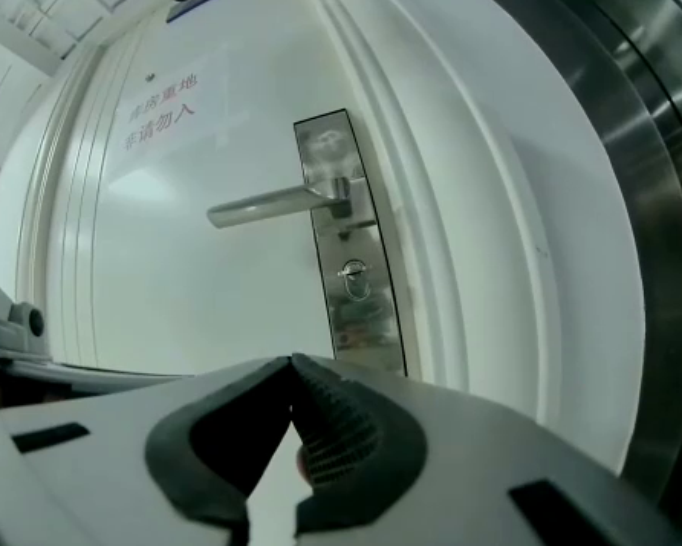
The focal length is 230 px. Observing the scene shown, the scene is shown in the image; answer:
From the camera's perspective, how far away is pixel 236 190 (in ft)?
0.824

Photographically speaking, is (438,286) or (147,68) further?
(147,68)

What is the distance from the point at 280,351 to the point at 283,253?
10.5cm

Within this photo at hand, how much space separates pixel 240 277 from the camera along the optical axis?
244 millimetres

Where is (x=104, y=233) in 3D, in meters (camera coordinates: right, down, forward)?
(-0.410, -0.060, 0.271)

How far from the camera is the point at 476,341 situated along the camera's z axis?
0.178 meters

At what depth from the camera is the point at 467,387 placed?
7.06 inches

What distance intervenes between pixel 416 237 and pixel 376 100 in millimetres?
149

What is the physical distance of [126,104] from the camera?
0.945 ft

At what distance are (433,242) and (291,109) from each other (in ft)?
0.776

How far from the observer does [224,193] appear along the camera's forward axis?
9.95 inches

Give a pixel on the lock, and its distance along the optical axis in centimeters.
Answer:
[355,273], 22.1 centimeters

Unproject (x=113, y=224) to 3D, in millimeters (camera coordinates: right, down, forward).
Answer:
(-382, -75, 269)

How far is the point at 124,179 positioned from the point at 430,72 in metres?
0.486

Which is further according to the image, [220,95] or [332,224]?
[220,95]

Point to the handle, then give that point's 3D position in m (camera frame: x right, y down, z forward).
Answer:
(271, 207), at (-0.056, -0.054, 0.176)

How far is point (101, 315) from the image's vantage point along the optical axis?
0.263m

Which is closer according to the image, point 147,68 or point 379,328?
point 379,328

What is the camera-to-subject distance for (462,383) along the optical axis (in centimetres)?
18.1
